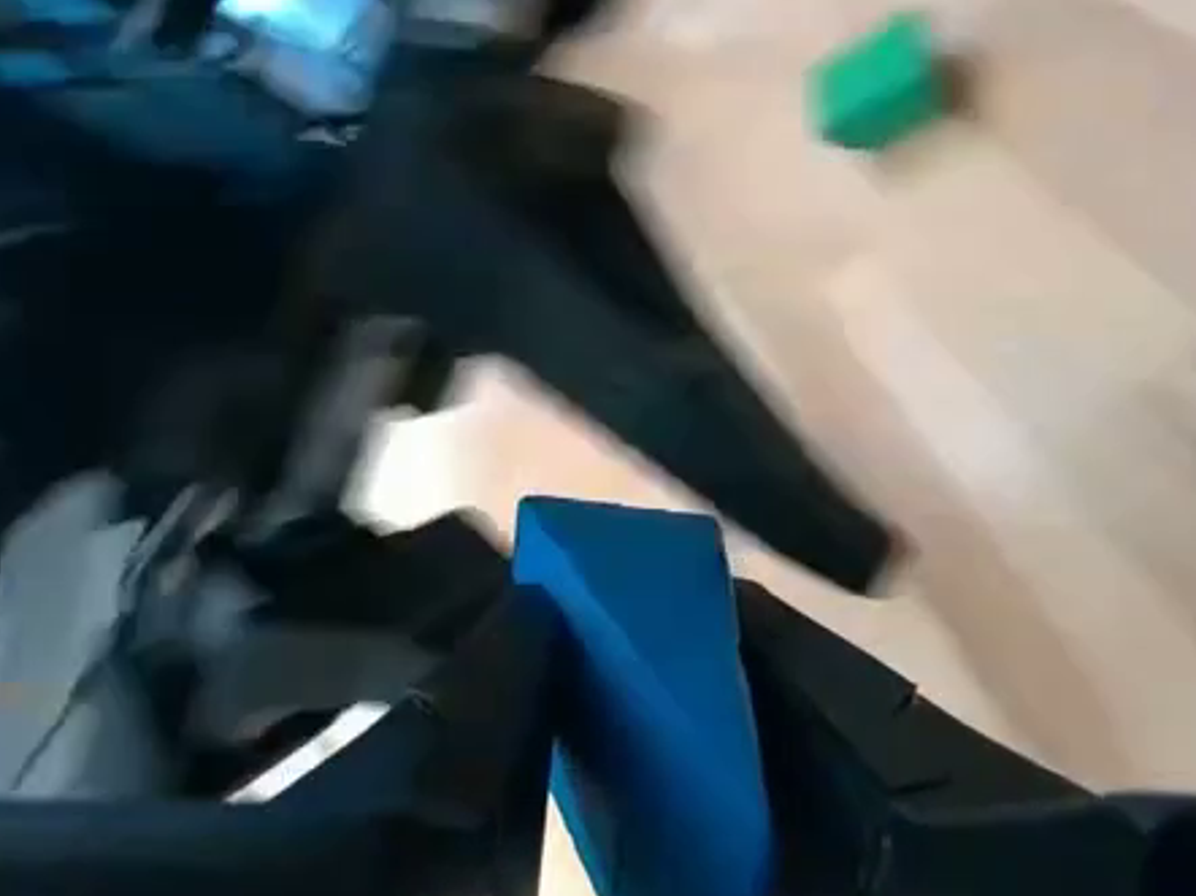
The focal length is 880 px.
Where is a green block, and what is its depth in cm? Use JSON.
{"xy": [875, 85], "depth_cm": 27.5}
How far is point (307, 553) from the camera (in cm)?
15.6
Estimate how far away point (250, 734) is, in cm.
14.4
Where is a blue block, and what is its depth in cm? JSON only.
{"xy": [658, 770], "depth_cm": 8.6}
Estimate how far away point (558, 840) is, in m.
0.308
